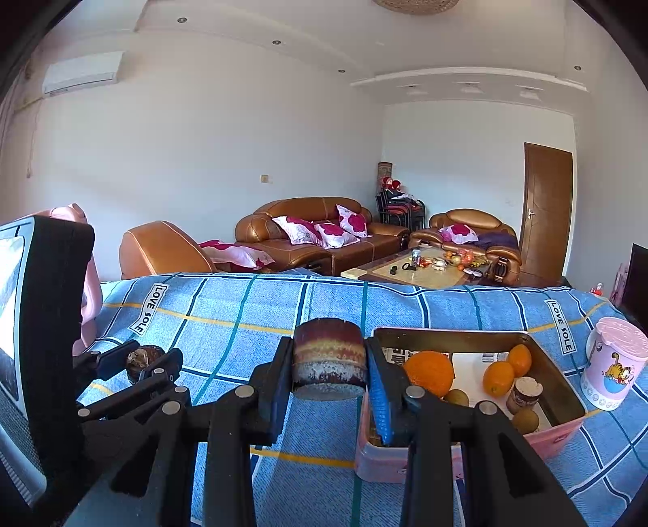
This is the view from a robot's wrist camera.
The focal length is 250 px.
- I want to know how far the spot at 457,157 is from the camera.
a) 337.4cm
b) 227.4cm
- a
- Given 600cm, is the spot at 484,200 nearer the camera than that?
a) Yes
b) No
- a
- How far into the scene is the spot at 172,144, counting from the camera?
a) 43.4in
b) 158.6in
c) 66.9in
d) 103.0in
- c
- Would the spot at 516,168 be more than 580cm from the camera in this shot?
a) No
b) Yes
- a
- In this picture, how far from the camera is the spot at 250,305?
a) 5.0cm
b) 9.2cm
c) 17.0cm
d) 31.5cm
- d
